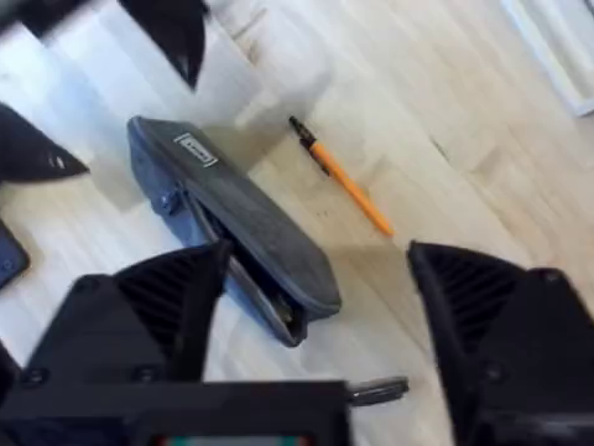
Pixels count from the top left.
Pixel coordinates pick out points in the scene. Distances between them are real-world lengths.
The straight-line distance between the spot at (578, 229) and the spot at (324, 131) is 10.3 inches.
Along the camera's viewing axis, the spot at (178, 42) is 11.0 inches out.
The spot at (104, 254) sits 17.6 inches from the camera.
In this image, the depth of the spot at (324, 131) is roughly 17.3 inches.
